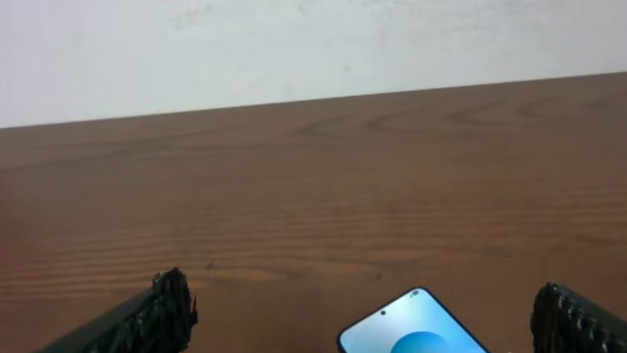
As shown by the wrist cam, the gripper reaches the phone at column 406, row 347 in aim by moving down.
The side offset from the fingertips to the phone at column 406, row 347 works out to 3 centimeters to the right.
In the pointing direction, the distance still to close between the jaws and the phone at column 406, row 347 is 10 centimeters.
